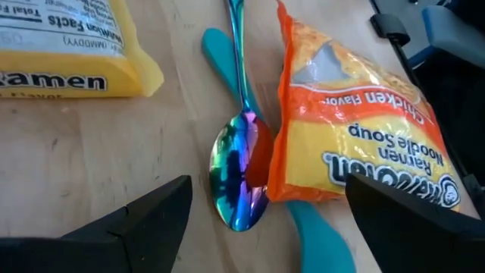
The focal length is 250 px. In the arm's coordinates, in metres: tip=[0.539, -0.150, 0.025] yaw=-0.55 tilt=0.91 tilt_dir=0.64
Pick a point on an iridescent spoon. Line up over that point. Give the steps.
Iridescent spoon: pixel (239, 178)
Where the gripper would land: (267, 181)
Offset right in the picture ~ -0.010 m
Offset up in the picture ~ 0.002 m
Picture right, in the arm's axes = (cos(yaw), sin(yaw)) = (cos(-0.55), sin(-0.55)) = (0.853, -0.523)
Picture up, in the arm's axes = (-sin(yaw), cos(yaw)) = (0.523, 0.853)
Move = offset right * picture right + offset up * picture up = -0.010 * (0.853, -0.523) + 0.002 * (0.523, 0.853) = (-0.007, 0.007) m
Target = tip + move = (0.539, -0.150) + (-0.007, 0.007) = (0.532, -0.143) m
Distance to move = sqrt((-0.007)**2 + 0.007**2) = 0.010 m
Lined up before moving (within 0.02 m)? 0.010 < 0.02, so yes
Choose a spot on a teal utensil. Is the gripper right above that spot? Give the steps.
Teal utensil: pixel (223, 56)
Where the gripper would land: (267, 181)
Offset right in the picture ~ -0.021 m
Offset up in the picture ~ 0.074 m
Picture right, in the arm's axes = (cos(yaw), sin(yaw)) = (cos(-0.55), sin(-0.55)) = (0.853, -0.523)
Picture up, in the arm's axes = (-sin(yaw), cos(yaw)) = (0.523, 0.853)
Move = offset right * picture right + offset up * picture up = -0.021 * (0.853, -0.523) + 0.074 * (0.523, 0.853) = (0.021, 0.074) m
Target = tip + move = (0.539, -0.150) + (0.021, 0.074) = (0.560, -0.076) m
Distance to move = sqrt(0.021**2 + 0.074**2) = 0.077 m
Lined up (within 0.02 m)? 0.077 >= 0.02, so no
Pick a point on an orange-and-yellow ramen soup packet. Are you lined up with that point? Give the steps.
Orange-and-yellow ramen soup packet: pixel (356, 136)
Where the gripper would land: (267, 181)
Offset right in the picture ~ 0.045 m
Offset up in the picture ~ 0.025 m
Picture right, in the arm's axes = (cos(yaw), sin(yaw)) = (cos(-0.55), sin(-0.55)) = (0.853, -0.523)
Picture up, in the arm's axes = (-sin(yaw), cos(yaw)) = (0.523, 0.853)
Move = offset right * picture right + offset up * picture up = 0.045 * (0.853, -0.523) + 0.025 * (0.523, 0.853) = (0.051, -0.002) m
Target = tip + move = (0.539, -0.150) + (0.051, -0.002) = (0.590, -0.152) m
Distance to move = sqrt(0.051**2 + (-0.002)**2) = 0.051 m
Lined up (within 0.02 m)? 0.051 >= 0.02, so no
